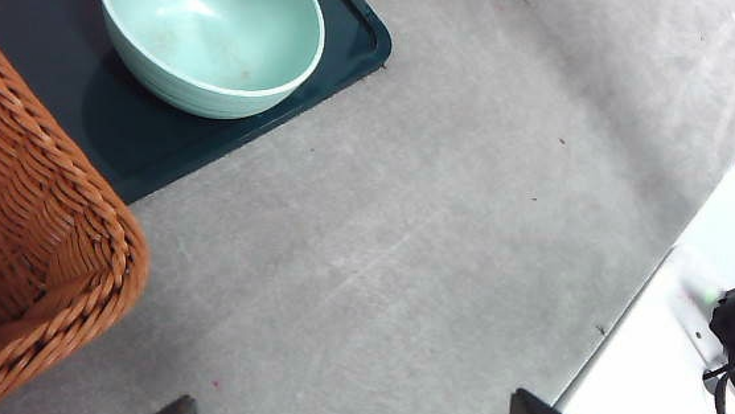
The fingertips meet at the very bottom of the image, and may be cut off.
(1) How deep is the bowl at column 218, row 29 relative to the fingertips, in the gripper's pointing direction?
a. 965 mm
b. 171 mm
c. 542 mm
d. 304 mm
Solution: d
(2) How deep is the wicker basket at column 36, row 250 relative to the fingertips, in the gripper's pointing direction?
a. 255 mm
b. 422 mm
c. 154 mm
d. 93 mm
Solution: c
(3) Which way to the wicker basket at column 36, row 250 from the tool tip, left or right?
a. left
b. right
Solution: a
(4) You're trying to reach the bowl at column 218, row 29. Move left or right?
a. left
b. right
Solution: a
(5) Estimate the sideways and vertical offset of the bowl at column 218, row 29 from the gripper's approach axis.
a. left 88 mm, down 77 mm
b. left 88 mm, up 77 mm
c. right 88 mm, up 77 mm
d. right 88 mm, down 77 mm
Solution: b
